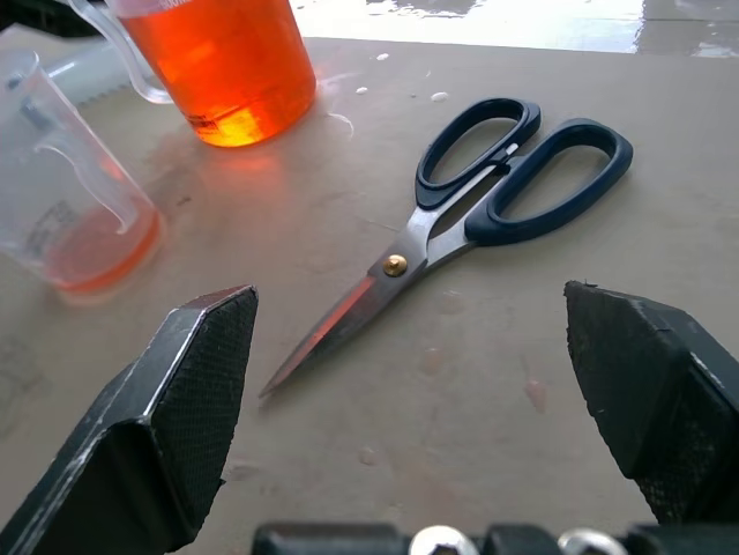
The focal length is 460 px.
- Let me check the distance from the point at (312, 256) to the point at (207, 212). (in centimetres) Reply in plain English.
- Close to 8 centimeters.
- How far back from the lens is the point at (486, 409) in centimetres? Reply in plain English.
- It's about 13 centimeters away.
- Depth reading at the point at (229, 30) in centimetres? Reply in plain English.
- The depth is 21 centimeters.
- Judging from the image, how far is the point at (133, 383) from the point at (147, 222) in centimetres? Reply in plain English.
- They're about 18 centimeters apart.
- The point at (486, 409) from the point at (229, 30), distance in centimetres? Reply in plain English.
- roughly 20 centimeters
- What's the depth of the point at (142, 245) in this frame in centimetres? Reply in plain English.
- Somewhere near 22 centimeters.
- What's the camera depth reading for the point at (133, 383) in centimetres? Reply in plain English.
- Approximately 6 centimeters.
